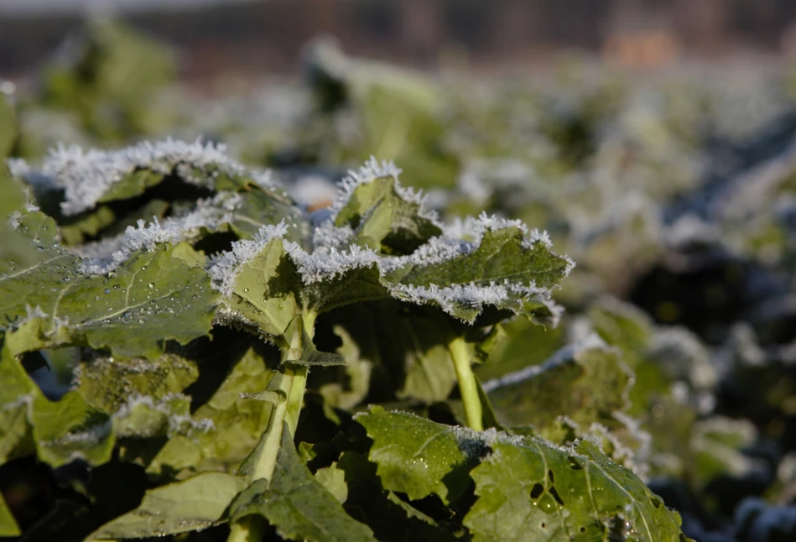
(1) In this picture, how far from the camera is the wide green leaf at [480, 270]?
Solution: Roughly 35.6 cm
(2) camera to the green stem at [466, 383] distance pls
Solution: Roughly 36.7 cm
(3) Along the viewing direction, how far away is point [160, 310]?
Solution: Roughly 33.1 cm
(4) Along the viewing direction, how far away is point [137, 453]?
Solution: Roughly 36.2 cm
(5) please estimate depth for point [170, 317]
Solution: Roughly 32.7 cm
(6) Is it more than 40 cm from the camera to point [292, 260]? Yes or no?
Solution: No
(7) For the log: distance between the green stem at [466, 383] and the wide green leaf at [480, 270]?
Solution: Roughly 3.6 cm
